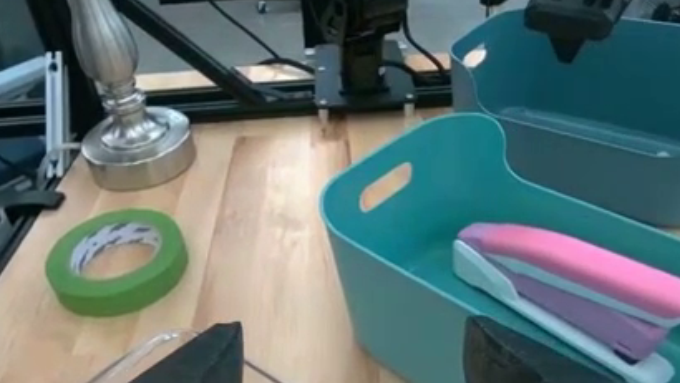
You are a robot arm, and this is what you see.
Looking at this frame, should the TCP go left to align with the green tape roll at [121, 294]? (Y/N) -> Y
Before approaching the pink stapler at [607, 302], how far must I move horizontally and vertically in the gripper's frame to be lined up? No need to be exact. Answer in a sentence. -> It's 7 inches right and 4 inches down in the gripper's frame.
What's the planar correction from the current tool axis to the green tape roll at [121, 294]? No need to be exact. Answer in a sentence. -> It's 6 inches left and 5 inches down.
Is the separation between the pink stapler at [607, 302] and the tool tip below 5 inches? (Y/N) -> N
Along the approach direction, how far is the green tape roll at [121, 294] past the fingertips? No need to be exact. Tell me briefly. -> Something like 12 inches.
